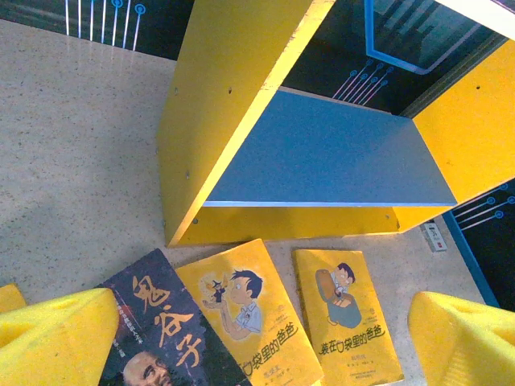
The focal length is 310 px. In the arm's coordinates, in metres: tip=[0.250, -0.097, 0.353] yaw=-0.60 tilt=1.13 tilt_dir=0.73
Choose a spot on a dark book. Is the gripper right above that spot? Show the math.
Dark book: pixel (165, 343)
Going straight down, the gripper lands at: (125, 374)
Error right in the image ≈ 0.037 m
Error up in the image ≈ 0.033 m
Image right, in the arm's axes = (cos(yaw), sin(yaw)) = (cos(-0.60), sin(-0.60)) = (0.825, -0.565)
Image up, in the arm's axes = (-sin(yaw), cos(yaw)) = (0.565, 0.825)
Move = error right × image right + error up × image up = 0.037 × (0.825, -0.565) + 0.033 × (0.565, 0.825) = (0.049, 0.006) m
Goal = tip + move = (0.250, -0.097) + (0.049, 0.006) = (0.299, -0.091) m
Distance to move = √(0.049² + 0.006²) = 0.049 m
Lined up (within 0.02 m)? 0.049 ≥ 0.02, so no
